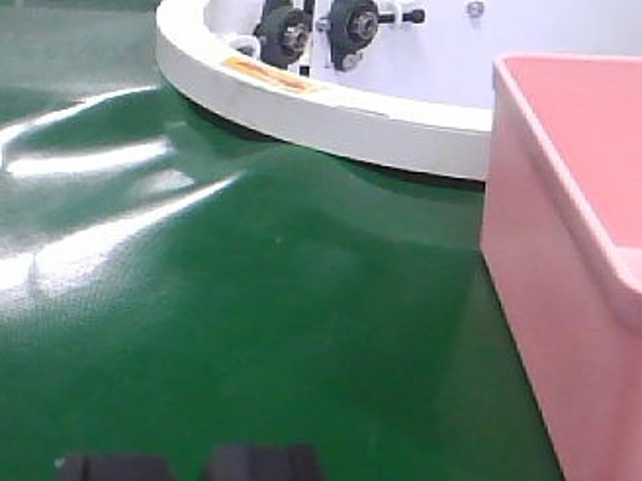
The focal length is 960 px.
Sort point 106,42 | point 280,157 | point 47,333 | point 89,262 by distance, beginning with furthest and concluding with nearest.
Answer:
1. point 106,42
2. point 280,157
3. point 89,262
4. point 47,333

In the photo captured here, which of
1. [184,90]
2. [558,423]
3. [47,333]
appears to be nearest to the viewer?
[558,423]

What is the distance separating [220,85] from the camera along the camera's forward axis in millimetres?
669

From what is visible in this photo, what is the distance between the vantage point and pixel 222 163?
2.017 ft

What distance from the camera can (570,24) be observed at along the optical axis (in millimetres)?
1131

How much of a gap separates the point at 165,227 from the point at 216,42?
250 mm

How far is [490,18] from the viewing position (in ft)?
3.757

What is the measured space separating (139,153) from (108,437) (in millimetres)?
295

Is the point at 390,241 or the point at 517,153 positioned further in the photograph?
the point at 390,241

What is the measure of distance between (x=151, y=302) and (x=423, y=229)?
167 mm

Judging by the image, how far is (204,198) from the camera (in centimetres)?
56.6

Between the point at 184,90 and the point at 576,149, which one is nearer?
the point at 576,149

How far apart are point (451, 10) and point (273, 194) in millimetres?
630

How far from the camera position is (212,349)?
423 mm

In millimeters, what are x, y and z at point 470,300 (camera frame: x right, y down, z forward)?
(71, 29, 478)

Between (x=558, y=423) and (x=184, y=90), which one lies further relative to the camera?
(x=184, y=90)

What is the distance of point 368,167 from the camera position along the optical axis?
0.620 m

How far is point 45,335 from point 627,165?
0.300 m

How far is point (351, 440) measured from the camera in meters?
0.373

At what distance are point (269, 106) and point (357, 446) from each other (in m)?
0.321

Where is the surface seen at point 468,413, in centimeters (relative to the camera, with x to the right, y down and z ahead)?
(5.8, 6.9, 39.5)

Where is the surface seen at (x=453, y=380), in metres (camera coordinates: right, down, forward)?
(0.055, 0.059, 0.416)

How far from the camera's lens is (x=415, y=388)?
408mm
